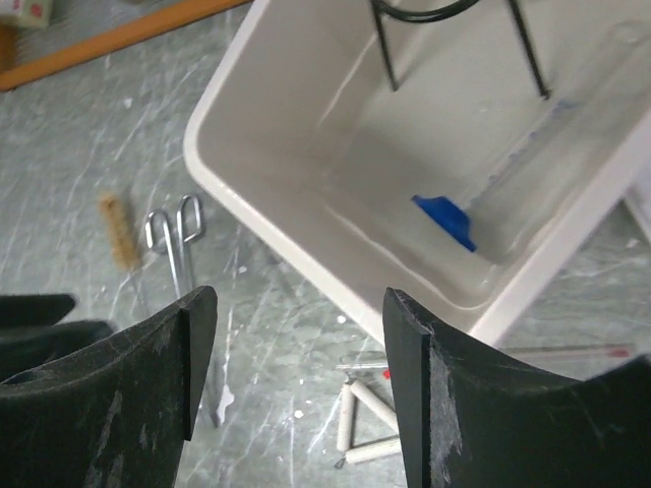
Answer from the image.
1. Say whether the brown bristle brush at (112, 208) is left of the gripper. Yes or no?
Yes.
2. Determine the axial distance between the fingertips and the brown bristle brush at (112, 208).
Roughly 265 mm.
